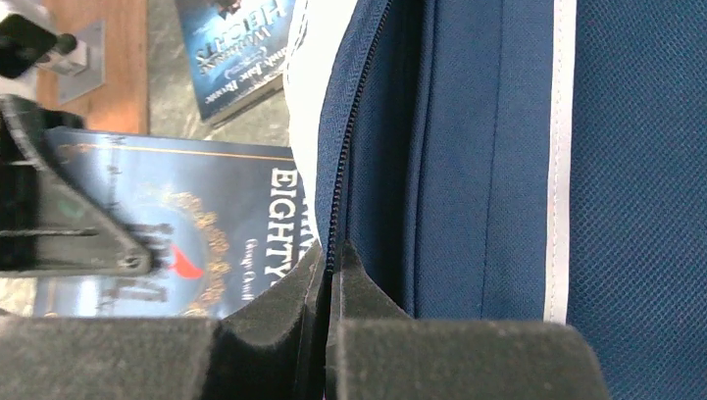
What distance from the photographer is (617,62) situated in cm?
18.5

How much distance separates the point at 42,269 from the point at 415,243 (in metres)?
0.196

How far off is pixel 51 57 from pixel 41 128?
378mm

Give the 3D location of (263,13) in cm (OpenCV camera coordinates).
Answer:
(-9.3, -19.1, 43.1)

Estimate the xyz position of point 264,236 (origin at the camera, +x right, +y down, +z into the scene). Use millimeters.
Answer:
(-50, 21, 238)

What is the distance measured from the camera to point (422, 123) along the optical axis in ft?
0.595

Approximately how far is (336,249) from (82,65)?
592 millimetres

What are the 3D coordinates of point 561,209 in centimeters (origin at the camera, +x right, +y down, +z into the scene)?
(8.6, 0.4, 17.6)

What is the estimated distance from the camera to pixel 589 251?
17.5 cm

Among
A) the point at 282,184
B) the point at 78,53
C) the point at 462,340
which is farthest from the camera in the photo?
the point at 78,53

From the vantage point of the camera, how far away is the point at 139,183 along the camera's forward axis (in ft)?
0.796

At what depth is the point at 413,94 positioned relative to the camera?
183 millimetres

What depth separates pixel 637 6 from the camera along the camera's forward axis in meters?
0.186

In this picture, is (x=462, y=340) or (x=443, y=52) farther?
(x=443, y=52)

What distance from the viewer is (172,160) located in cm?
24.4

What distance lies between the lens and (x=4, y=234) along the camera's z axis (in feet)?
0.711

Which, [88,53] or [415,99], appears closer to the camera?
[415,99]

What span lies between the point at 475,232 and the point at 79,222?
0.203 meters

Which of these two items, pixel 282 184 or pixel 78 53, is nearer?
pixel 282 184

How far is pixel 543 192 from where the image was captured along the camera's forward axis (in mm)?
178

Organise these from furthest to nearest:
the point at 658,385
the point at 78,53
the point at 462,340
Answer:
1. the point at 78,53
2. the point at 658,385
3. the point at 462,340

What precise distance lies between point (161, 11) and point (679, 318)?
23.52 inches
